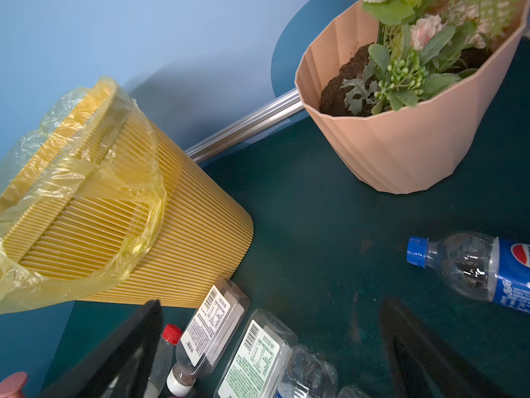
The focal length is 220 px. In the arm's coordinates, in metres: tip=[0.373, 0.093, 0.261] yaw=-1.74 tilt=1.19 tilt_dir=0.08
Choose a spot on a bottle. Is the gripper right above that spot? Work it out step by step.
Bottle: pixel (522, 277)
Where the gripper would land: (369, 341)
Gap right in the image ≈ 0.143 m
Gap up in the image ≈ 0.032 m
Image right, in the arm's axes = (cos(yaw), sin(yaw)) = (cos(-1.74), sin(-1.74)) = (-0.168, -0.986)
Image up, in the arm's axes = (-sin(yaw), cos(yaw)) = (0.986, -0.168)
Move = gap right × image right + gap up × image up = 0.143 × (-0.168, -0.986) + 0.032 × (0.986, -0.168) = (0.008, -0.146) m
New position = tip + move = (0.373, 0.093) + (0.008, -0.146) = (0.381, -0.053) m
Length of the move = √(0.008² + (-0.146)²) = 0.146 m
Lined up (within 0.02 m)? 0.146 ≥ 0.02, so no
